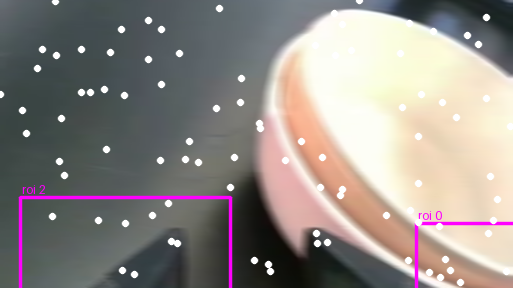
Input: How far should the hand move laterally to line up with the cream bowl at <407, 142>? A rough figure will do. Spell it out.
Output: right: twelve centimetres
